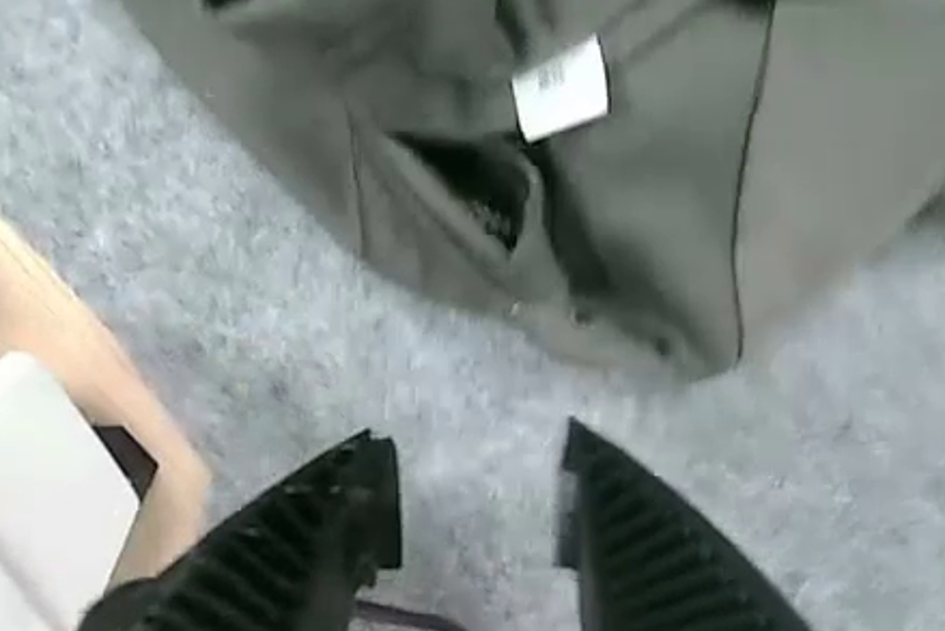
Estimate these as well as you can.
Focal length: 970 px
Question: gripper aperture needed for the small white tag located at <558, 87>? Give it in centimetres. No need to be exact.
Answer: 2

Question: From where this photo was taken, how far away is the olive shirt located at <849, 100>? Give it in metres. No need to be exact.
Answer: 0.19

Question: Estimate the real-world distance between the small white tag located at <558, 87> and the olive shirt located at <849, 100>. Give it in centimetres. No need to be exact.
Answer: 6

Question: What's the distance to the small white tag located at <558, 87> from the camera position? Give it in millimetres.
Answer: 188

